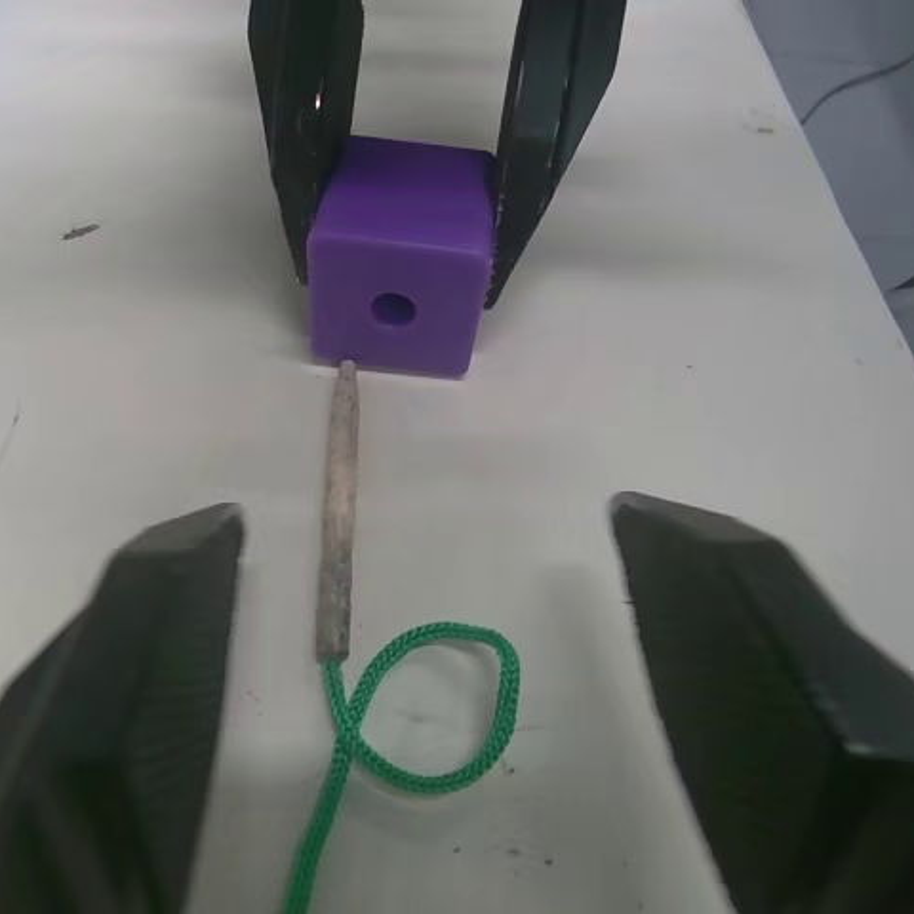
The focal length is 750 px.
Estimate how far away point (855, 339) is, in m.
0.143
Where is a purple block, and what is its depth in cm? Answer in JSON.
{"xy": [402, 233], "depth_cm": 11.5}
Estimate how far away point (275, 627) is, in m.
0.111
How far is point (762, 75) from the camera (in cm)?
18.7
